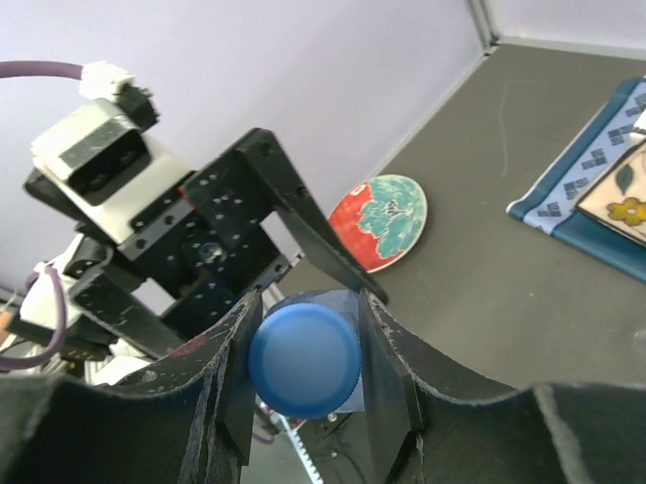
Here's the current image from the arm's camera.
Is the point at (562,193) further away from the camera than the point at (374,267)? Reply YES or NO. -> NO
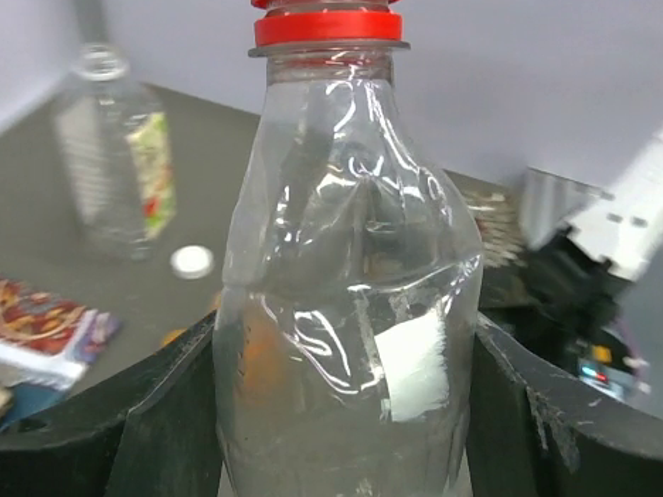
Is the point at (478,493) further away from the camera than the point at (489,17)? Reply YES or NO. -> NO
